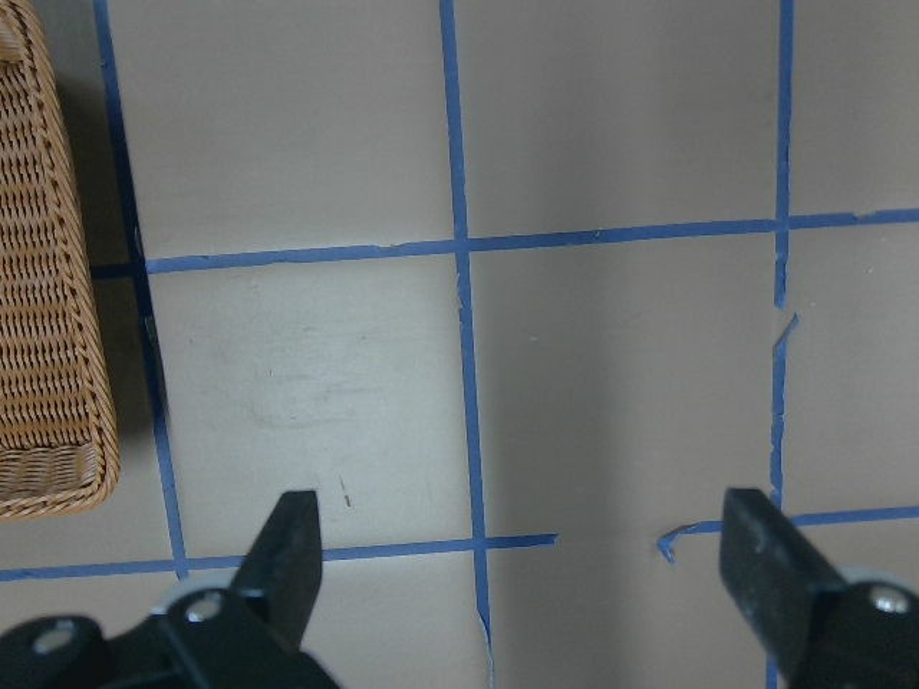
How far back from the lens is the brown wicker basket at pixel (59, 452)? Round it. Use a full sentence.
The z-distance from the camera to the brown wicker basket at pixel (59, 452) is 50cm.
